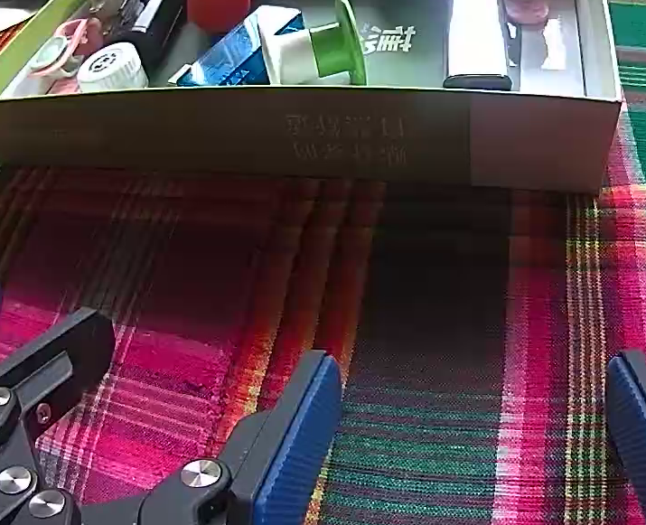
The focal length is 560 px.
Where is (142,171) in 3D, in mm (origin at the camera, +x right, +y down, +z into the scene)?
(-65, -31, 189)

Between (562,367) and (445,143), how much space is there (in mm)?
65

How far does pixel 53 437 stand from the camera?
139mm

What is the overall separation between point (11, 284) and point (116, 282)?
49 mm

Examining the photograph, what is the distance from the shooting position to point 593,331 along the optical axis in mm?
122

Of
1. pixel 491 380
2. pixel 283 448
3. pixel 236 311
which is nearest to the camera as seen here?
pixel 283 448

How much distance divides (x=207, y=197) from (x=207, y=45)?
3.52 inches

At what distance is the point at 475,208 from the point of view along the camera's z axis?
149mm

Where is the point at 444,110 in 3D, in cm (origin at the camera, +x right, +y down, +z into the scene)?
(2.9, -3.8, 13.2)

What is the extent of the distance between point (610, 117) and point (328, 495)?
0.366 feet

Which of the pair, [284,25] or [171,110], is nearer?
[171,110]

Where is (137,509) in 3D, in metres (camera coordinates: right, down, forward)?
(-0.031, 0.038, 0.079)

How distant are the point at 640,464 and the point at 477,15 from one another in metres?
0.162

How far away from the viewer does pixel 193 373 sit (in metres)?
0.141

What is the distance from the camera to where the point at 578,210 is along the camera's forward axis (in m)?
0.141

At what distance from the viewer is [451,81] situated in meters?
0.168

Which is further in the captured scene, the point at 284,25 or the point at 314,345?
the point at 284,25

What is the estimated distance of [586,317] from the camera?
0.407ft

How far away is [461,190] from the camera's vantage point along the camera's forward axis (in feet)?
0.505

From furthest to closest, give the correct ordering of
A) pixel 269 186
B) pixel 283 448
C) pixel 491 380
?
1. pixel 269 186
2. pixel 491 380
3. pixel 283 448

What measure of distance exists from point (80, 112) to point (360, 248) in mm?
105

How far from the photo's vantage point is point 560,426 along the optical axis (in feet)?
0.366
